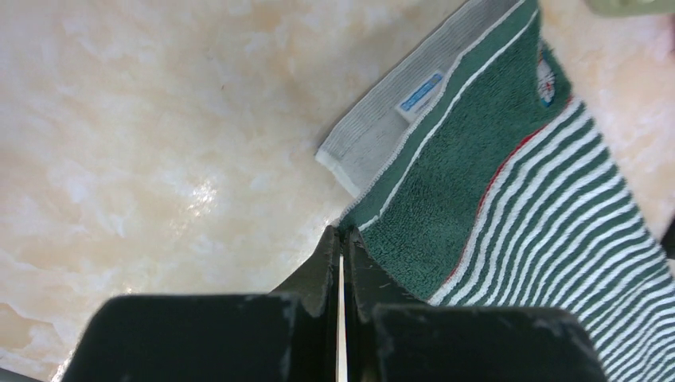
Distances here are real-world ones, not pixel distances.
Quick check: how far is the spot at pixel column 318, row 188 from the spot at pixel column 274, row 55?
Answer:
about 8.3 cm
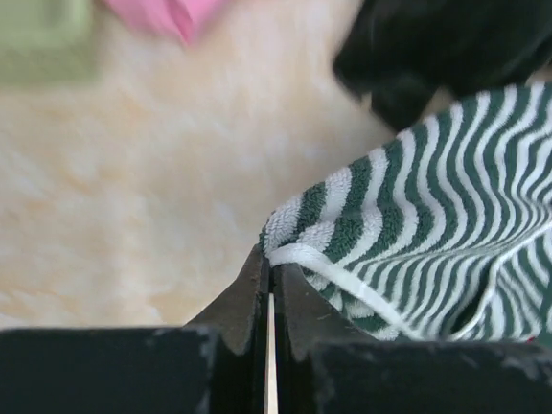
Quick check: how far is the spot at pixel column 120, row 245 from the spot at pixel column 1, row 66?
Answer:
about 14.3 cm
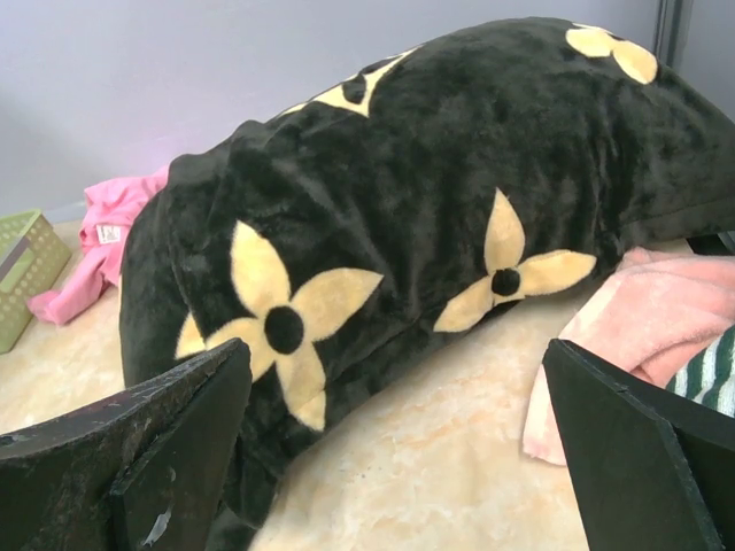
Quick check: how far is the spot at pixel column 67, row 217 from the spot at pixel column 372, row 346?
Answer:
about 75.5 cm
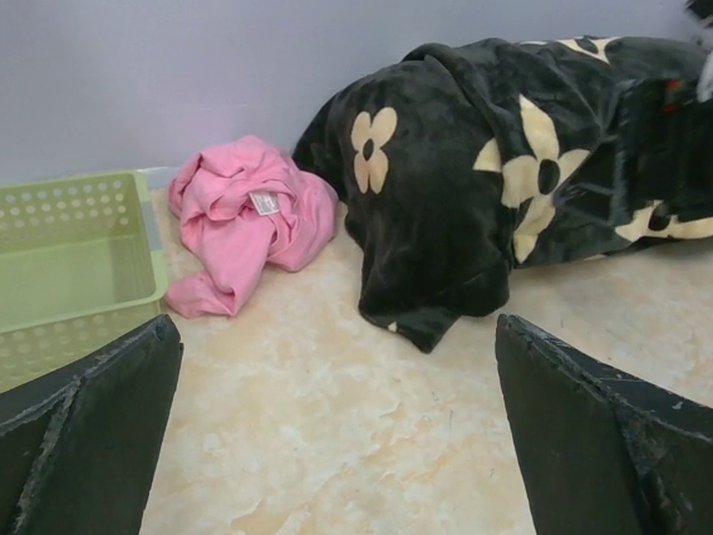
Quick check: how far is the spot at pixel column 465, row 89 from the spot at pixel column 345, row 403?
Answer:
about 34.1 cm
